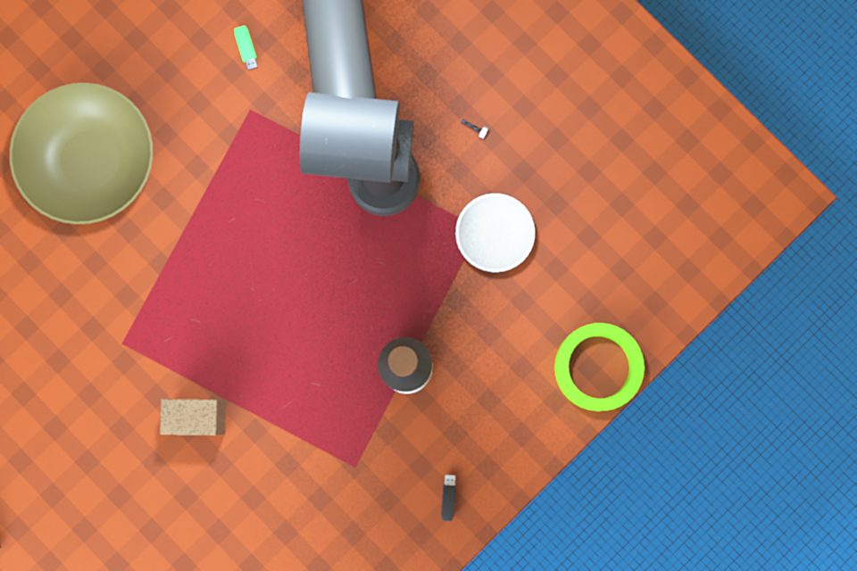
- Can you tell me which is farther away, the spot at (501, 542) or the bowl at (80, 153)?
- The spot at (501, 542) is farther.
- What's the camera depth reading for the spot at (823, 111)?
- I'd estimate 232 centimetres.
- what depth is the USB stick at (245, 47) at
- The depth is 158 centimetres.
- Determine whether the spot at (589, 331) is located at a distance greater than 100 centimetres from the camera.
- yes
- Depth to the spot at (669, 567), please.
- 224 centimetres, roughly.
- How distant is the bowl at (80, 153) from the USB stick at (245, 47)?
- Around 24 centimetres.
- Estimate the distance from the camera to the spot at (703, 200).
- Looks like 156 centimetres.
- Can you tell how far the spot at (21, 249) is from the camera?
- 156 centimetres or so.
